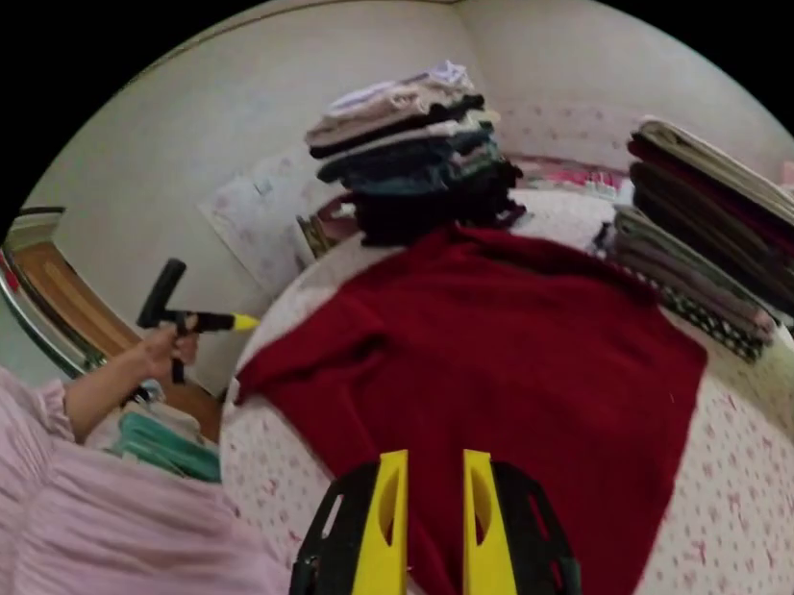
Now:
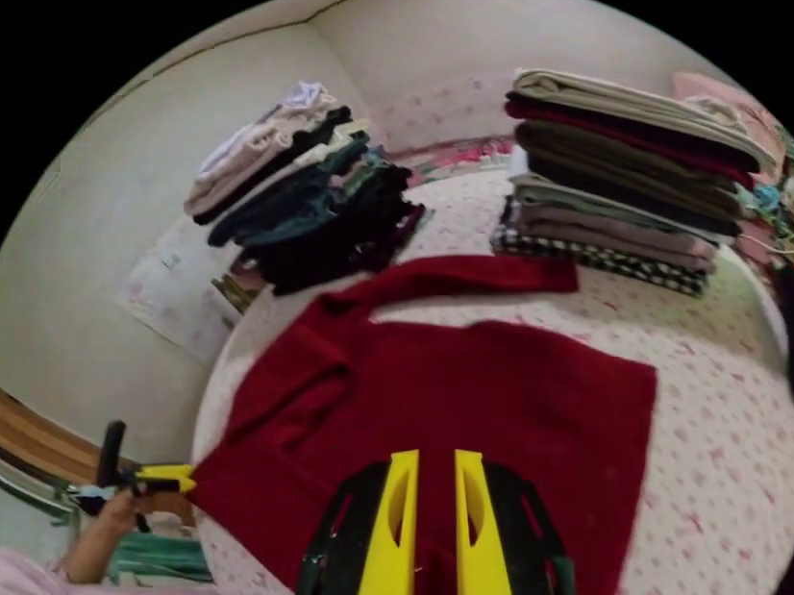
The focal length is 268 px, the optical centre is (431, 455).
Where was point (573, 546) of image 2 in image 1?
[590, 532]
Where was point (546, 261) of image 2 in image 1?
[626, 286]
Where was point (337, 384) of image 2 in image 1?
[408, 332]
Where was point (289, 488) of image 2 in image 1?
[332, 409]
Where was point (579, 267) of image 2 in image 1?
[653, 302]
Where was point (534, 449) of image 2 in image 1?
[577, 436]
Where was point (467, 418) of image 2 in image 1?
[523, 392]
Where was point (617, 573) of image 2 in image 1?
[623, 572]
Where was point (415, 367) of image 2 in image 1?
[486, 337]
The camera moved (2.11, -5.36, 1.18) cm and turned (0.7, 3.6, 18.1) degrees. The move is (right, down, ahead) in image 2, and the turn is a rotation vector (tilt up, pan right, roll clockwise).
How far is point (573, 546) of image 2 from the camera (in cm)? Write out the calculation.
Match in image 1: (590, 532)
Lens distortion: too large to triangulate
Estimated depth ≈ 21.1 cm
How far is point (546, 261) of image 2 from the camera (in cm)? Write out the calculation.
Match in image 1: (626, 286)
Lens distortion: too large to triangulate
Estimated depth ≈ 31.6 cm
